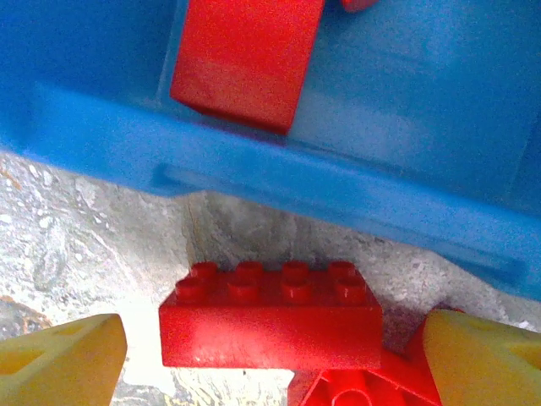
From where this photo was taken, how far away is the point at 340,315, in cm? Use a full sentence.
Measured from the camera, the point at 340,315 is 9.2cm away.
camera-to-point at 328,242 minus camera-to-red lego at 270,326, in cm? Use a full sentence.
Along the optical axis, the point at 328,242 is offset behind the red lego at 270,326 by 2.7cm.
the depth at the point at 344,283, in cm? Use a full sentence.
The z-distance from the camera to the point at 344,283 is 9.7cm.
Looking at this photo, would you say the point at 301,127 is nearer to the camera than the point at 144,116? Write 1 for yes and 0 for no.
0
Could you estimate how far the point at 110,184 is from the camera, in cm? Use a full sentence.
From the viewpoint of this photo, the point at 110,184 is 12.2cm away.
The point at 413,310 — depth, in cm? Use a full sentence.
The distance from the camera to the point at 413,310 is 12.3cm.
